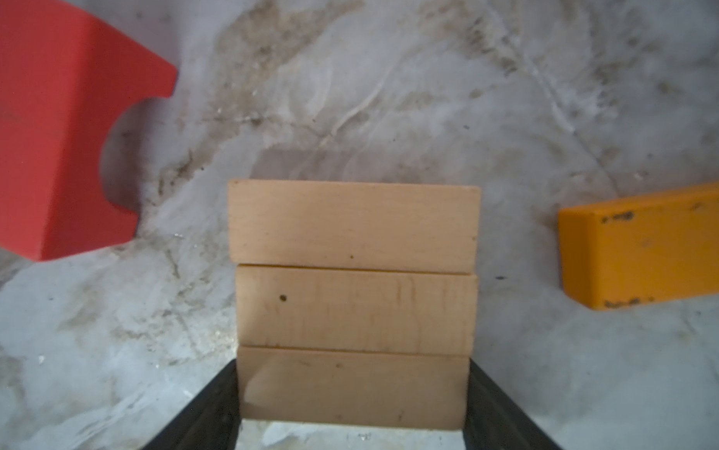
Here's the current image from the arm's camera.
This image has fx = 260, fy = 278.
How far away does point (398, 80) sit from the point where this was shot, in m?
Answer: Somewhere near 0.086 metres.
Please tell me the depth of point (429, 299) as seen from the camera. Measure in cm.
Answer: Estimated at 8.0 centimetres.
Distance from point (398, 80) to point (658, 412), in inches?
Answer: Roughly 5.8 inches.
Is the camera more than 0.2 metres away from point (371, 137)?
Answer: Nope
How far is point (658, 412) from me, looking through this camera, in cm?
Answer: Point (658, 412) sits about 10.0 centimetres away.
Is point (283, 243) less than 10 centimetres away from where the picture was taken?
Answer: Yep
